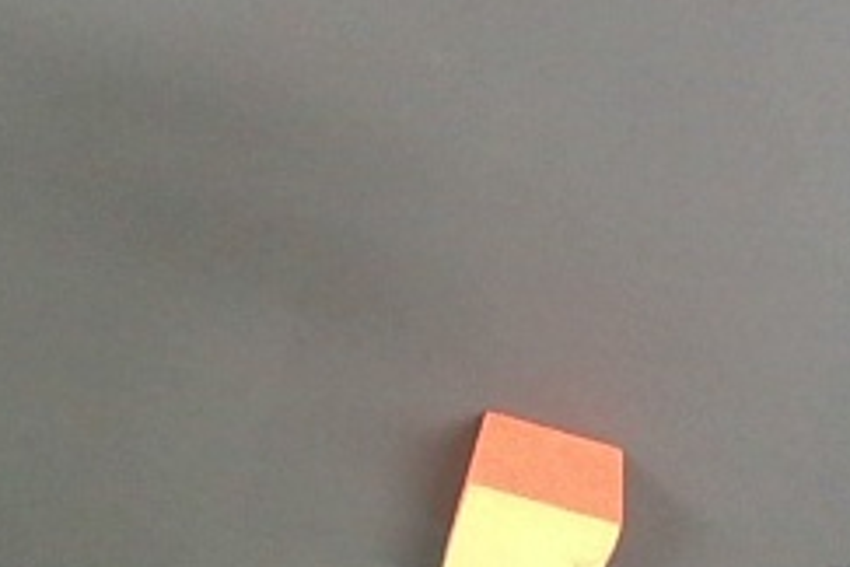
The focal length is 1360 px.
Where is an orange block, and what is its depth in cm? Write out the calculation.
Pixel: (540, 502)
Opposite edges: (459, 513), (607, 556)
Apparent span = √((607 − 459)² + (556 − 513)²) = 154 px
Physical span ≈ 5.9 cm
Depth = focal length × physical span ÷ apparent span = 1360 × 5.9 ÷ 154 = 52.1 cm
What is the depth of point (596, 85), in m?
0.528
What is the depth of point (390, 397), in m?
0.569
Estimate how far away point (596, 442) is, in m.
0.566
